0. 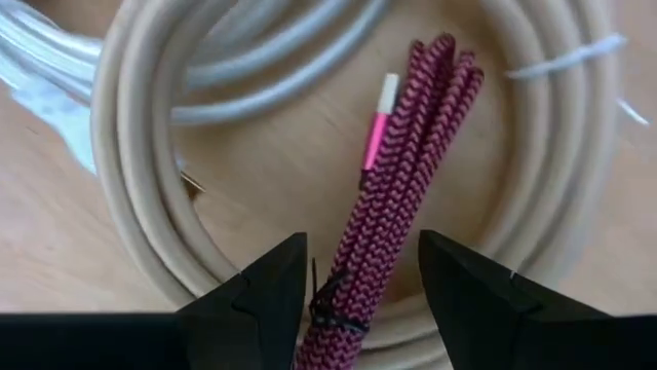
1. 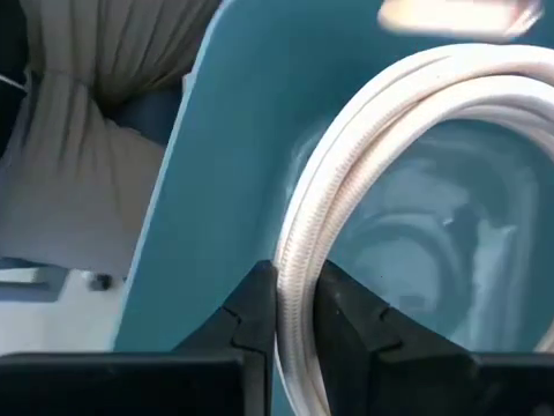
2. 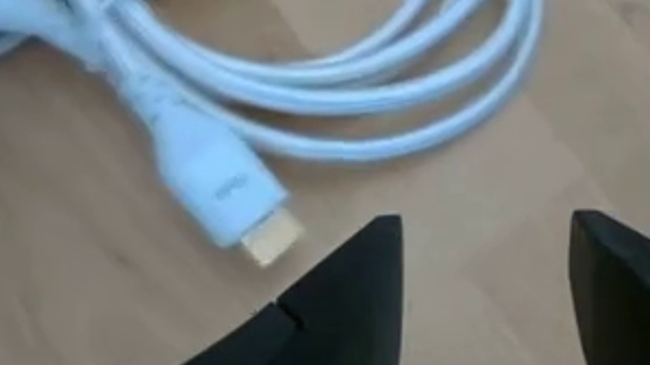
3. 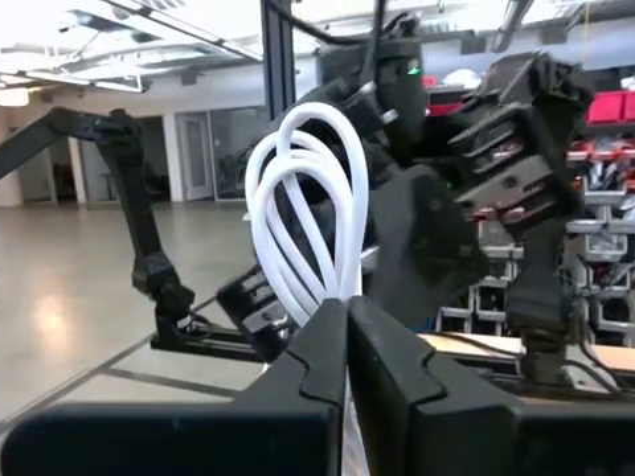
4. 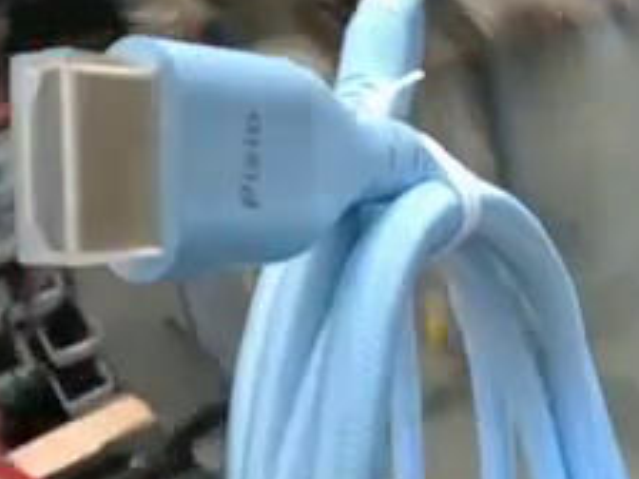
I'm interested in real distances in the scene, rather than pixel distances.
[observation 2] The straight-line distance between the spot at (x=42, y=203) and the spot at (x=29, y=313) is 27 millimetres.
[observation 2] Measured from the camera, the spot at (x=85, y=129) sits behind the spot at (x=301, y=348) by 129 millimetres.
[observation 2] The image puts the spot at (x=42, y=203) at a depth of 187 millimetres.
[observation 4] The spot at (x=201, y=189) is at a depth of 83 millimetres.
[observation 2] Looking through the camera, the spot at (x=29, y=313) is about 178 millimetres away.
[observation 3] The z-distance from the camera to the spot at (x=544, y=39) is 4936 millimetres.
